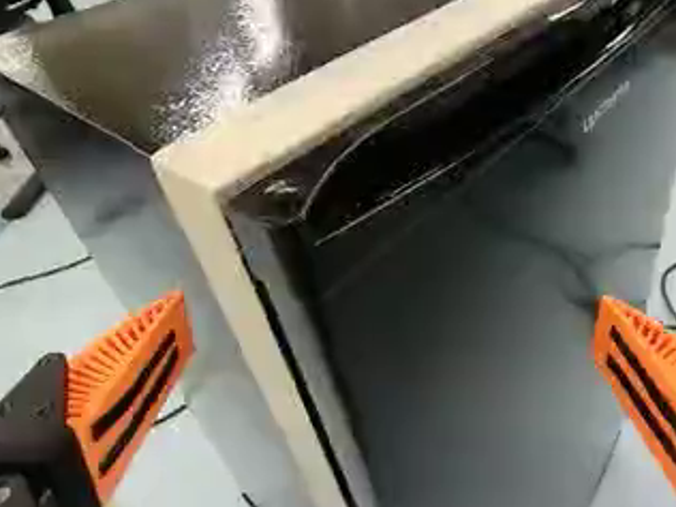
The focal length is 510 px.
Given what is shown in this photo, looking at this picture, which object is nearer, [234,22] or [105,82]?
[105,82]

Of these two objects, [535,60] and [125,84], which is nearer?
[535,60]

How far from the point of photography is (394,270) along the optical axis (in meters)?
0.204

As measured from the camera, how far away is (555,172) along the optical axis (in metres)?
0.274

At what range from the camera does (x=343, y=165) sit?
18.1cm

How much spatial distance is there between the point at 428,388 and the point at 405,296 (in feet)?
0.234

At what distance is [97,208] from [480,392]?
270mm

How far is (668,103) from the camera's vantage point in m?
0.395

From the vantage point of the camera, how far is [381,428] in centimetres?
24.6

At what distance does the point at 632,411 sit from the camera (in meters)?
0.151

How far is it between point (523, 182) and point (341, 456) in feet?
0.539

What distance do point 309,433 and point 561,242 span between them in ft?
0.639

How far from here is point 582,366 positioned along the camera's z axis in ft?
1.600

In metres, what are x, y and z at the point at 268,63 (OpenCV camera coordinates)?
(-0.036, -0.100, 0.267)

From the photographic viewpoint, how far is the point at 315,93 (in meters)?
0.226

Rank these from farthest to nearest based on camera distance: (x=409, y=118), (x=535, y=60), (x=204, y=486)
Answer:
(x=204, y=486)
(x=535, y=60)
(x=409, y=118)

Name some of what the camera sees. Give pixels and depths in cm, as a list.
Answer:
- fridge (490, 373): 31.6 cm

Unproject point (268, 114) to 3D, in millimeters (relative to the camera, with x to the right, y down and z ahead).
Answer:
(-29, -59, 217)
